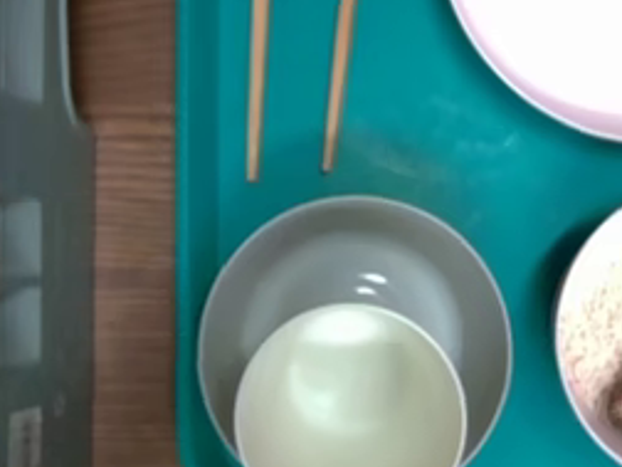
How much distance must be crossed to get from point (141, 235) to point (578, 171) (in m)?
0.196

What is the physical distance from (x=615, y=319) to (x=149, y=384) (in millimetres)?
204

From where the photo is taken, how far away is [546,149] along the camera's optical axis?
35.3 centimetres

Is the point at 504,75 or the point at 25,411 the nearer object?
the point at 25,411

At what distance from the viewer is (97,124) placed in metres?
0.361

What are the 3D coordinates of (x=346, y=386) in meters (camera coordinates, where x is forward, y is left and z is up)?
(0.265, -0.012, -0.050)

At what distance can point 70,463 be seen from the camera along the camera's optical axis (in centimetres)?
33.1

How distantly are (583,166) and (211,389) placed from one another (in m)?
0.188

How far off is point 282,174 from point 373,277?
0.061 m

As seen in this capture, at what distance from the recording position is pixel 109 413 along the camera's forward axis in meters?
0.357

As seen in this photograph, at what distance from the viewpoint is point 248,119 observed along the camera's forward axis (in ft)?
1.162

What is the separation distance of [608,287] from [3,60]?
0.849 ft

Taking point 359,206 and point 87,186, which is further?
point 87,186

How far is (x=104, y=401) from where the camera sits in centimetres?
35.7

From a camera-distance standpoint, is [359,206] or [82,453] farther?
[82,453]

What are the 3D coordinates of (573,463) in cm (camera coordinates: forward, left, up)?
(34.9, -11.7, -10.2)

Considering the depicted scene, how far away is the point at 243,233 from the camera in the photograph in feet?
1.159

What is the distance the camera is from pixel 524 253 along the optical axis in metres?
0.352

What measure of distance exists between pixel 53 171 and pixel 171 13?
0.310 ft

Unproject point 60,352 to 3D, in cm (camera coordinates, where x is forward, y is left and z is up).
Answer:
(32.2, 9.6, -4.6)

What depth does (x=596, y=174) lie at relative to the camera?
0.352 m
